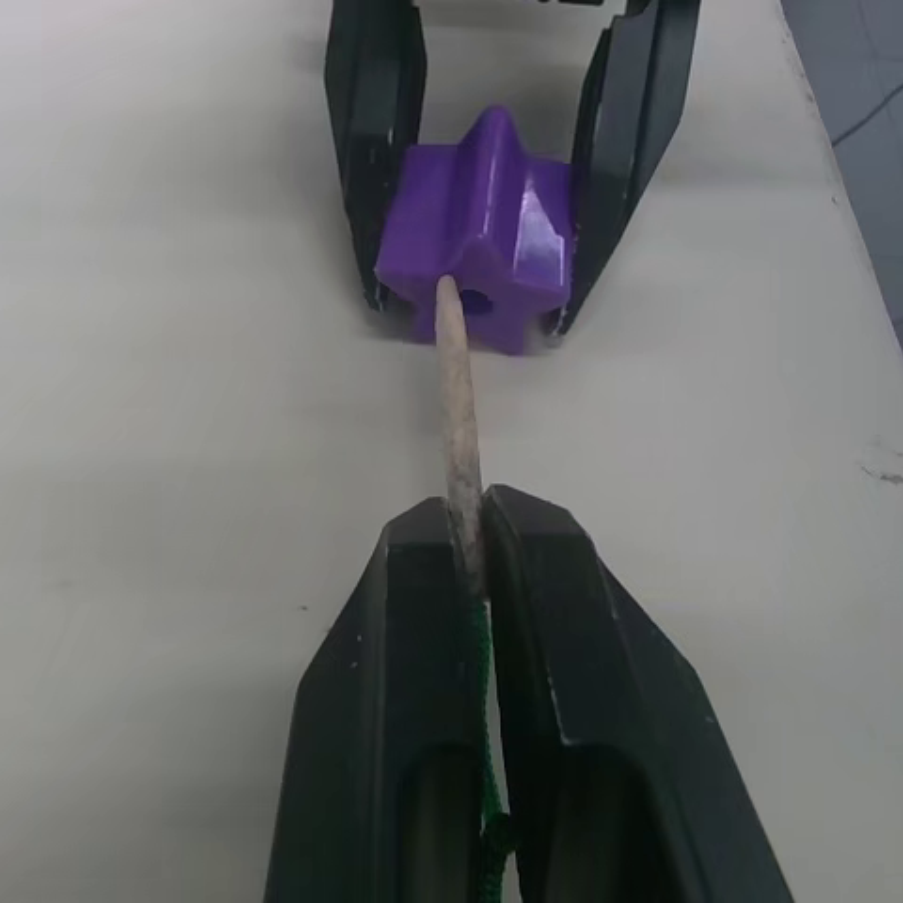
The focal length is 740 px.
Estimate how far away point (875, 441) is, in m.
0.134
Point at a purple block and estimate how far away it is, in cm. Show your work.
Pixel: (482, 228)
Opposite edges: (466, 312), (502, 108)
Apparent size = √((502 - 466)² + (312 - 108)²) = 207 px
True size ≈ 3.5 cm
Distance = focal length × true size / apparent size = 740 × 3.5 / 207 = 12.5 cm
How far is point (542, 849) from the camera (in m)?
0.063
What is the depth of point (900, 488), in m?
0.130
